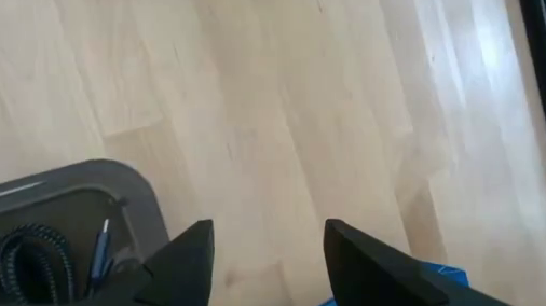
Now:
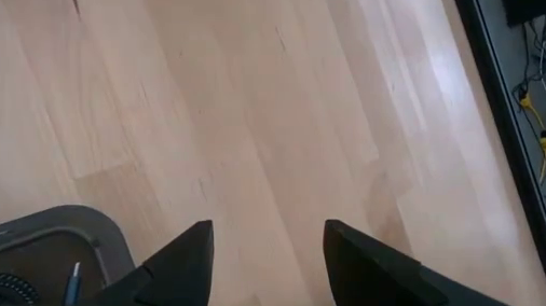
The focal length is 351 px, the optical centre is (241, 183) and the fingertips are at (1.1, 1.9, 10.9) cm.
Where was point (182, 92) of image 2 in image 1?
[214, 53]
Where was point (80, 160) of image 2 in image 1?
[110, 117]
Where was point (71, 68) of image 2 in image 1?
[102, 23]
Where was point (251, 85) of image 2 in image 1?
[285, 48]
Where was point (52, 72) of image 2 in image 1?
[83, 27]
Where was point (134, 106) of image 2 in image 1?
[165, 65]
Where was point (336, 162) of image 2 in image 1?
[367, 134]
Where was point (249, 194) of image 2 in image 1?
[277, 162]
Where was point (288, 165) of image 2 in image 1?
[318, 134]
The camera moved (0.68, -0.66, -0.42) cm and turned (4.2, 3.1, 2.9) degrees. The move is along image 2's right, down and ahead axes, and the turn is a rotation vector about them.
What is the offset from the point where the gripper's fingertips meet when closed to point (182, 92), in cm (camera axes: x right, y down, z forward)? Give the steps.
In image 1: (214, 53)
Lens distortion: small
With the camera's turn undone = (214, 53) rotated by (-4.2, -3.1, -2.9) degrees = (190, 83)
Parallax in y = 83 - 92 = -9 px, too small to triangulate
Estimated depth: about 28.0 cm
Right of the camera = (x - centre x) * depth / focal length = (182 - 241) * 28.0 / 351 = -4.7 cm
Down from the camera = (y - centre y) * depth / focal length = (92 - 183) * 28.0 / 351 = -7.3 cm
Offset = (right, down, depth) - fingertips = (-4.7, -7.3, 28.0) - (1.1, 1.9, 10.9) = (-5.8, -9.2, 17.1) cm
Would the fingertips close on that exact spot? no
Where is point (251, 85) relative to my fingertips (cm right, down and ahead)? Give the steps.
In image 1: (285, 48)
Lens distortion: small
With the camera's turn undone = (285, 48) rotated by (-4.2, -3.1, -2.9) degrees = (259, 76)
Parallax in y = 76 - 85 = -9 px, too small to triangulate
Estimated depth: about 30.9 cm
Right of the camera = (x - centre x) * depth / focal length = (251 - 241) * 30.9 / 351 = 0.9 cm
Down from the camera = (y - centre y) * depth / focal length = (85 - 183) * 30.9 / 351 = -8.6 cm
Offset = (right, down, depth) - fingertips = (0.9, -8.6, 30.9) - (1.1, 1.9, 10.9) = (-0.2, -10.5, 20.0) cm
Would the fingertips close on that exact spot? no
